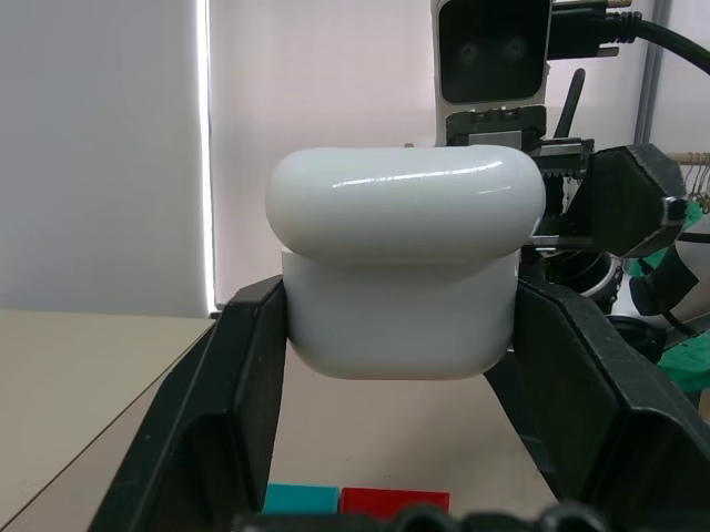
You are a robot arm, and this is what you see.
I'd like the distance from the camera to the point at [520, 233]. Give it in cm.
I'd say 7.6 cm.
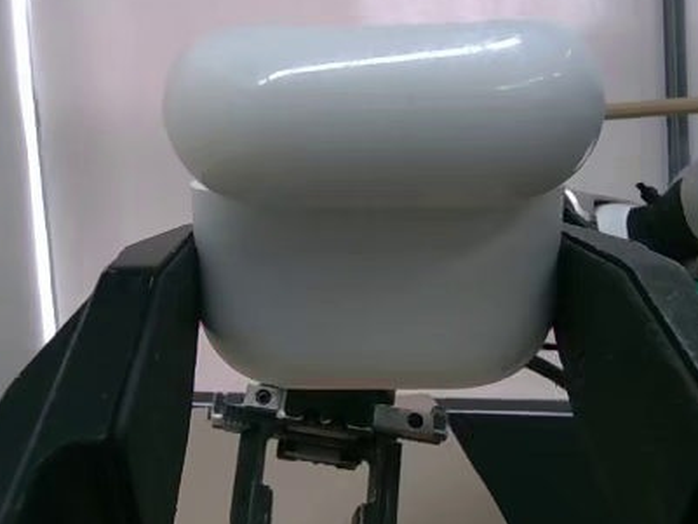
I'd like the distance from the camera to the point at [427, 409]. Give it in cm.
I'd say 28.0 cm.
